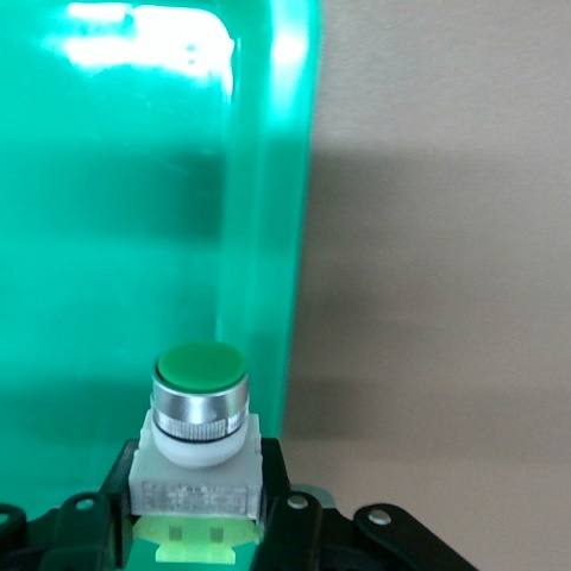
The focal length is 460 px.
Teleop here, how wide is the green-capped button @ (200, 365) so I can set the jaws?

about 25 millimeters

Work out how far the green tray @ (87, 167) is from the camera's viewpoint.

about 165 millimeters

